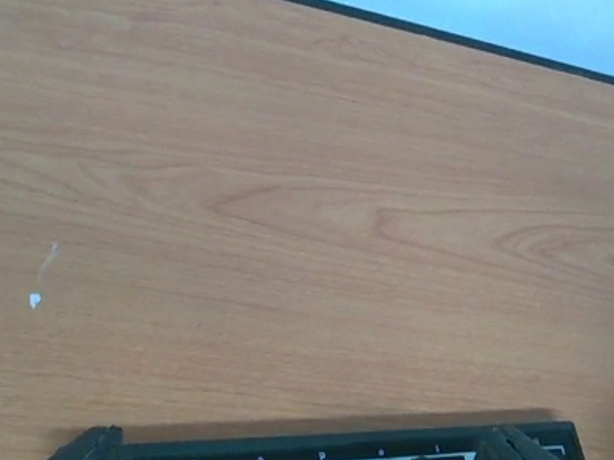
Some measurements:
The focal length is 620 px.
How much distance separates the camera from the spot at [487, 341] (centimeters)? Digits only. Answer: 39.0
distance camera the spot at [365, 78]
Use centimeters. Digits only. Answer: 48.3
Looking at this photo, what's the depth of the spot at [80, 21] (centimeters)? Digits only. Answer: 43.0
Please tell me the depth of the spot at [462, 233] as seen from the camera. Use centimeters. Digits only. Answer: 42.9
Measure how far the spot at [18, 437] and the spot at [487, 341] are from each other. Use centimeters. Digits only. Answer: 27.1
